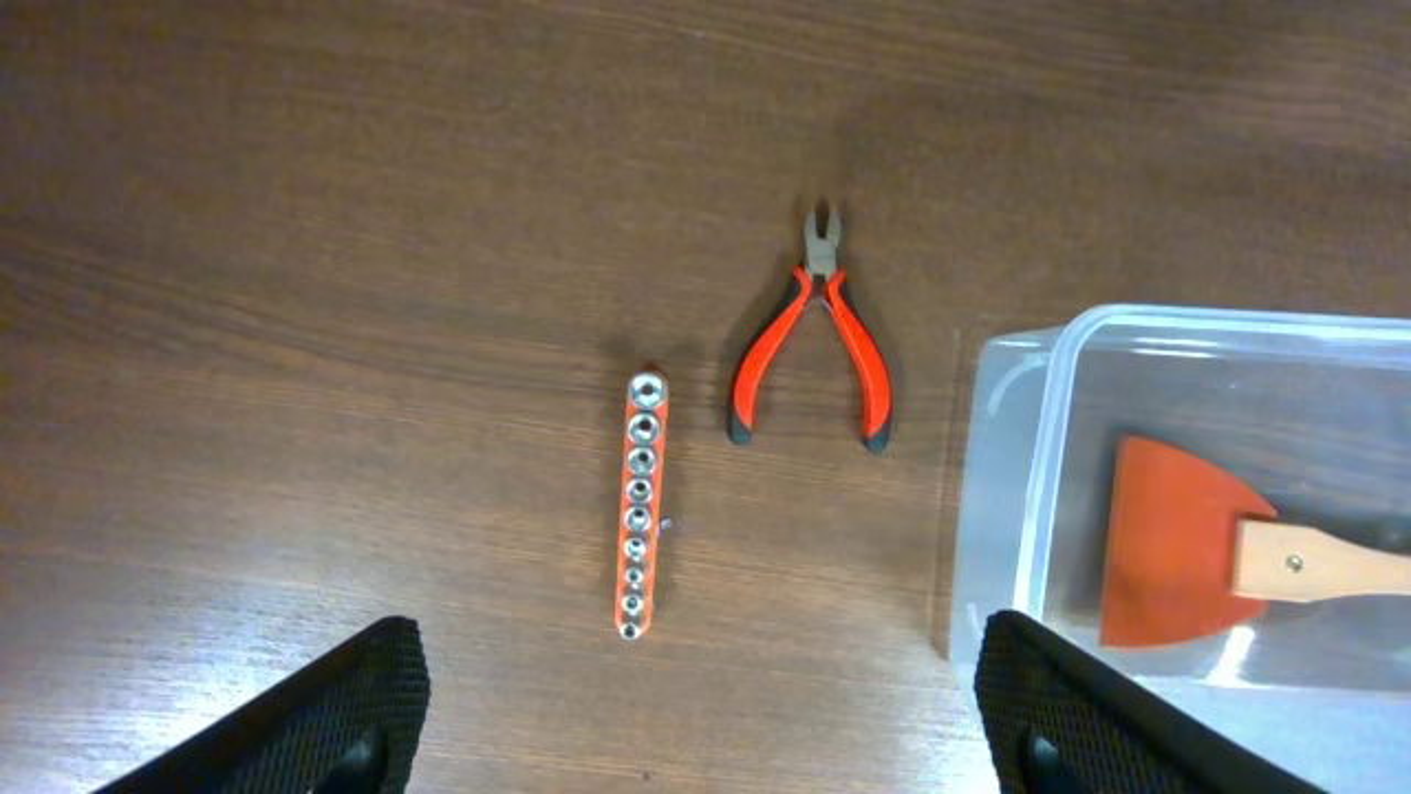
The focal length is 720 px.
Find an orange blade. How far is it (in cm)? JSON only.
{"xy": [1182, 499], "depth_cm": 32.4}
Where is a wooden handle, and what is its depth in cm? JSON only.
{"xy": [1301, 565], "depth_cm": 31.7}
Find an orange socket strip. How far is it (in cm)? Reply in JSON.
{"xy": [644, 437], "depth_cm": 31.4}
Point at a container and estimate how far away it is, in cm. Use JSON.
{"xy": [1266, 389], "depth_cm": 33.1}
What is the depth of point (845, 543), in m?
0.336
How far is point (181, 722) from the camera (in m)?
0.339
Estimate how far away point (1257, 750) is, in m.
0.347
